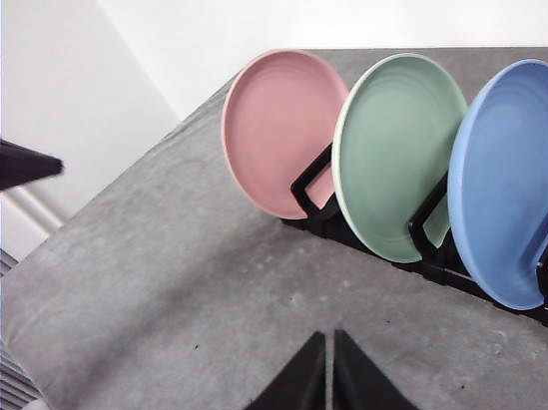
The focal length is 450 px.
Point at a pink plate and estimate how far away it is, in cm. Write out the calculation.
Pixel: (277, 131)
Edge pixels: (251, 199), (302, 51)
Apparent size = sqrt((302 - 251)^2 + (199 - 51)^2) = 157 px
Actual size ≈ 18.7 cm
Distance = focal length * actual size / apparent size = 450 * 18.7 / 157 = 53.6 cm
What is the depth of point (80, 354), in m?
0.59
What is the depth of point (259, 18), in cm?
101.7
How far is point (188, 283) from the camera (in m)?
0.61
